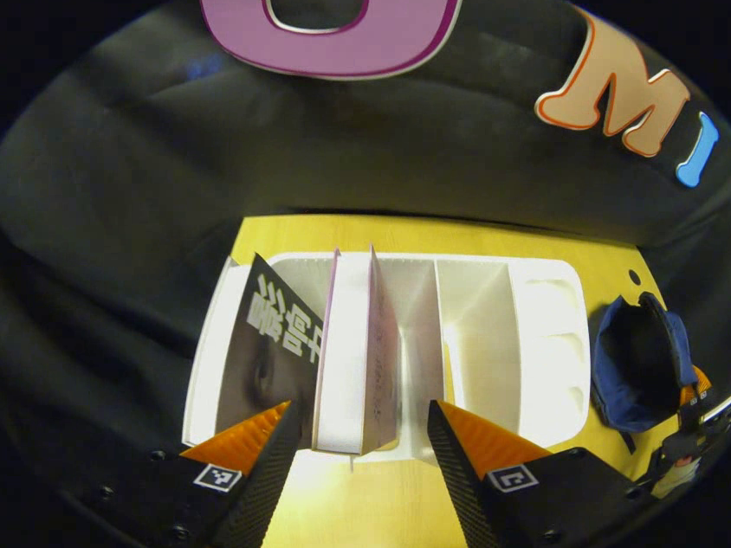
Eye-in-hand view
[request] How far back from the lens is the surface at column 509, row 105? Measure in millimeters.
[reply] Roughly 232 millimeters.
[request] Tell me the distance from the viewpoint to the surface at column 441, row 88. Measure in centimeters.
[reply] It's about 22.7 centimeters away.
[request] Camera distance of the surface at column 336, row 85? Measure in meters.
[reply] I'd say 0.229 meters.
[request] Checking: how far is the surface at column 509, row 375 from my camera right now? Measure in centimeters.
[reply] The surface at column 509, row 375 sits about 24.6 centimeters away.
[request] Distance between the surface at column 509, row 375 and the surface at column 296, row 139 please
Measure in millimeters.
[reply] About 399 millimeters apart.
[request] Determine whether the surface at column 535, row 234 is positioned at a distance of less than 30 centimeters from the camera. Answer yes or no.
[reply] no
